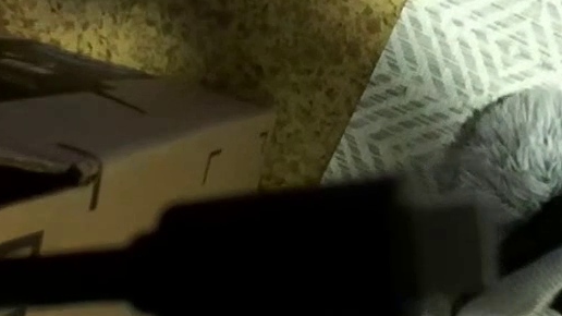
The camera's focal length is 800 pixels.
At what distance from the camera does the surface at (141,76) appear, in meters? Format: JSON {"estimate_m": 0.380}
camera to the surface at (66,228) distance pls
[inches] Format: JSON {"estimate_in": 8.5}
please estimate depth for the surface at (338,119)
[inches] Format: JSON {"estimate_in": 15.3}
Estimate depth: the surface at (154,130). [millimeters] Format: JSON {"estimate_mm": 265}
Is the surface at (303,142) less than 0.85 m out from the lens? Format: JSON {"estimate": true}
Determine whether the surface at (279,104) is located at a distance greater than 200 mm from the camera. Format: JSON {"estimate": true}
